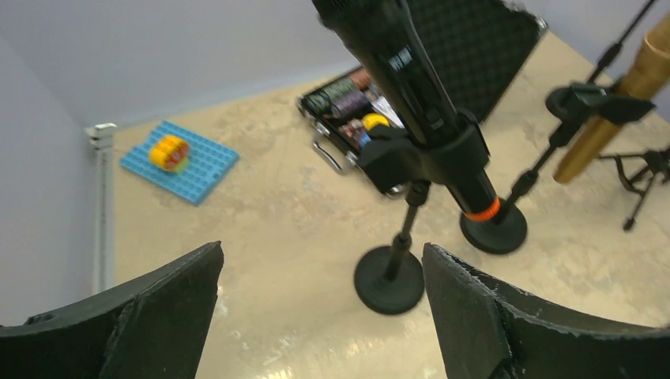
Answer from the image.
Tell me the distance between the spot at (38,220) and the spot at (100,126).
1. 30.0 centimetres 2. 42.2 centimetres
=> 1. 30.0 centimetres
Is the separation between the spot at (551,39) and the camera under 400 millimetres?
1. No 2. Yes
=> 1. No
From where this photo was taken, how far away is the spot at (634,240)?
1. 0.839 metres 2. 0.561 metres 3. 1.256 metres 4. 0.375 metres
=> 2. 0.561 metres
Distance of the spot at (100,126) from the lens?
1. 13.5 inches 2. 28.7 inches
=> 2. 28.7 inches
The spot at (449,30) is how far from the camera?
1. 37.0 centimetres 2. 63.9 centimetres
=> 2. 63.9 centimetres
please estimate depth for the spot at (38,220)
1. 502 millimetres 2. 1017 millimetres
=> 1. 502 millimetres
